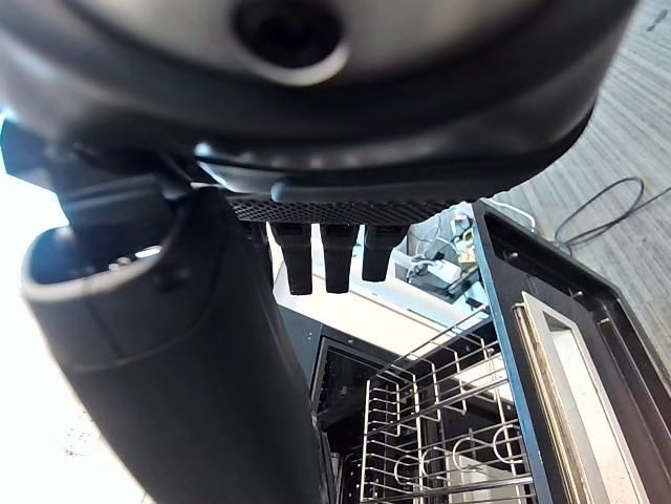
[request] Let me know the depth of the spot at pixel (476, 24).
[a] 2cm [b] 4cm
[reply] b
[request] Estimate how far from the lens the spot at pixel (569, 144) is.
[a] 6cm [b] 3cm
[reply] a
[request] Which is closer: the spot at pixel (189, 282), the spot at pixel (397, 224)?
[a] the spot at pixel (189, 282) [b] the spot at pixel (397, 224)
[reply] a
